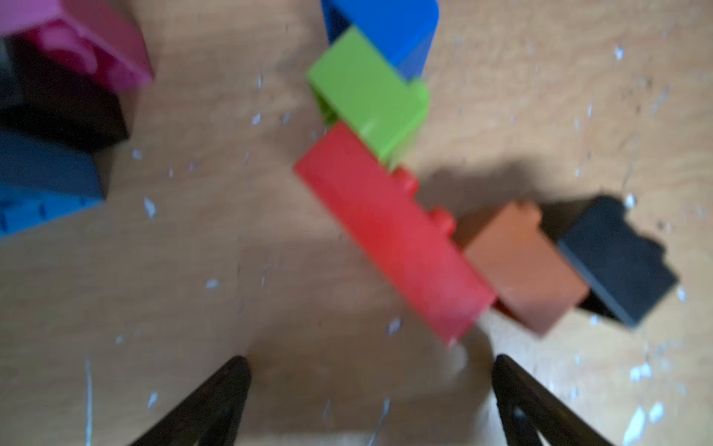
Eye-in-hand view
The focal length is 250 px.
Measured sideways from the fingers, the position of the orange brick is 2.0 inches to the right.
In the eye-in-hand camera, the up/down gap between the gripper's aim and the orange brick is 1.8 inches up.
